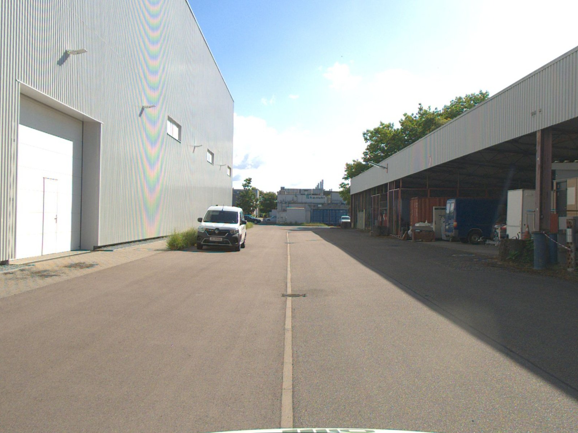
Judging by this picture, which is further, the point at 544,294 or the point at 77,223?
the point at 77,223

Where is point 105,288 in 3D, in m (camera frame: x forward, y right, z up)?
(11.45, -3.58, -1.35)

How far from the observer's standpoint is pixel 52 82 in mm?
16693

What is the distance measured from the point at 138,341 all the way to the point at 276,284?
6691mm

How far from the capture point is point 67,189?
64.4 ft

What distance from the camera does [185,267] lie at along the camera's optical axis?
54.4ft

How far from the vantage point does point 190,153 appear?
132 ft

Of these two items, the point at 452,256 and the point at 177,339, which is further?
the point at 452,256

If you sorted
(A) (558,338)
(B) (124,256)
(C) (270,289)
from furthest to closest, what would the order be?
(B) (124,256) > (C) (270,289) > (A) (558,338)

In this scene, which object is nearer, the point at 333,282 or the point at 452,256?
the point at 333,282

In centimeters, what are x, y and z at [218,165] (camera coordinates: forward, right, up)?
(5605, -678, 465)

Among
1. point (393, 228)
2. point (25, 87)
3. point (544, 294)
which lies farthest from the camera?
point (393, 228)

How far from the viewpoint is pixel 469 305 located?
387 inches

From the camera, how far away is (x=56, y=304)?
30.9 feet

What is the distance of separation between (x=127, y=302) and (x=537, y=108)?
44.5 ft

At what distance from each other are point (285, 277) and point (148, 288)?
4289 millimetres

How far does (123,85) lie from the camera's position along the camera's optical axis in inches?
929

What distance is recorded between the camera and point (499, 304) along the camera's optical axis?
32.5 feet

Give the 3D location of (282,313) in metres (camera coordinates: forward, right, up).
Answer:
(9.56, -0.11, -1.51)

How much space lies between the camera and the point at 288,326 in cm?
851

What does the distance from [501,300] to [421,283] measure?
115 inches

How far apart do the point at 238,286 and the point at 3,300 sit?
195 inches

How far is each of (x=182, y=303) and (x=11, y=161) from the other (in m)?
7.07
